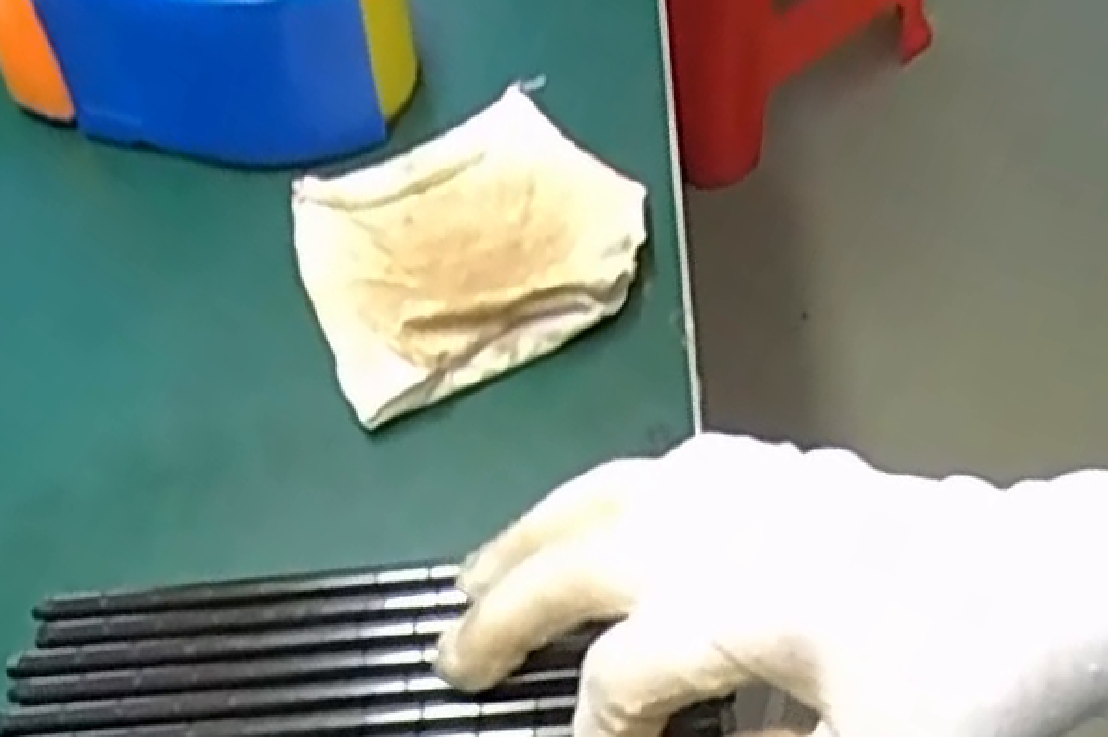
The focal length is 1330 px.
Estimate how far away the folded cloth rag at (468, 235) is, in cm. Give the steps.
Opposite edges: (321, 332), (645, 188)
Real size ≈ 10.4 cm
Size in pixels = √((645 - 321)² + (332 - 188)²) = 355 px
Distance from the camera = focal length × real size / size in pixels = 1330 × 10.4 / 355 = 39.0 cm
